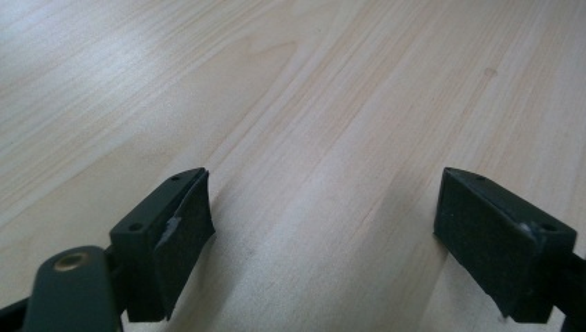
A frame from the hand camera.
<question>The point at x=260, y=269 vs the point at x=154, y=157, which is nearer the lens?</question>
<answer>point at x=260, y=269</answer>
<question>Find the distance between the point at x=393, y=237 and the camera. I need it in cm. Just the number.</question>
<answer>10.6</answer>
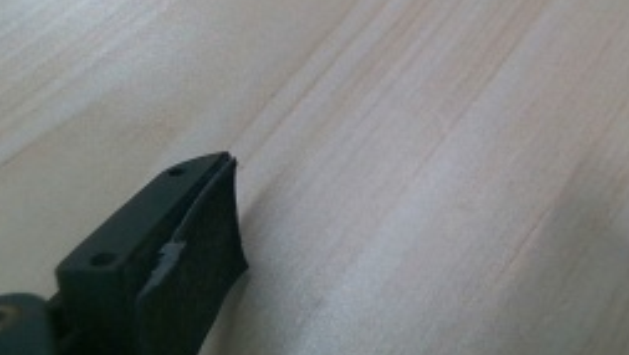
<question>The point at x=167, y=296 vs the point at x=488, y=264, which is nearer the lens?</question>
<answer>point at x=167, y=296</answer>
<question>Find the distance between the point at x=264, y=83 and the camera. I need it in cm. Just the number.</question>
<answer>12.9</answer>
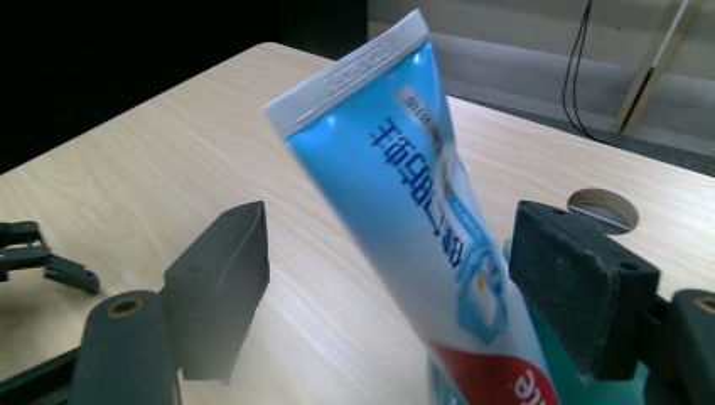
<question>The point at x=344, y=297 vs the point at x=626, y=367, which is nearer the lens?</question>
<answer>point at x=626, y=367</answer>
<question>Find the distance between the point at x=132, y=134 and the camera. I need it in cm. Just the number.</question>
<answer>46.9</answer>
